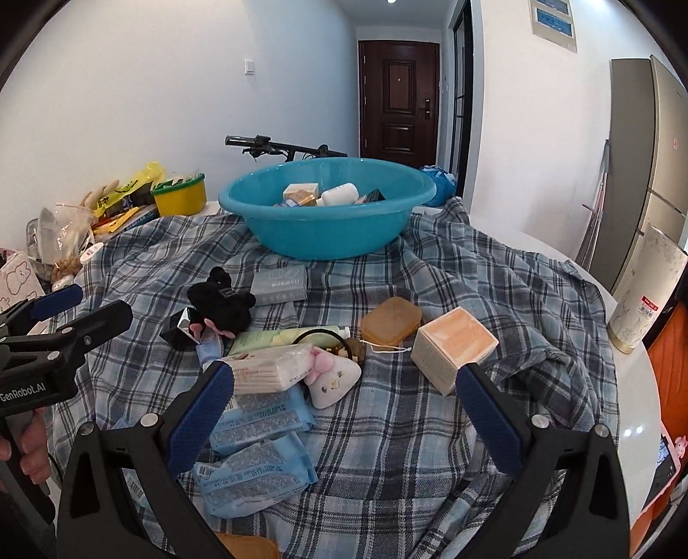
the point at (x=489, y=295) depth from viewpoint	28.4 centimetres.
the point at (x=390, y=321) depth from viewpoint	25.0 centimetres.
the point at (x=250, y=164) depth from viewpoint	131.8 centimetres.
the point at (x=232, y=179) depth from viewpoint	119.3 centimetres.
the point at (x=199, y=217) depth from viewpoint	51.1 centimetres.
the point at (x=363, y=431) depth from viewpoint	17.7 centimetres.
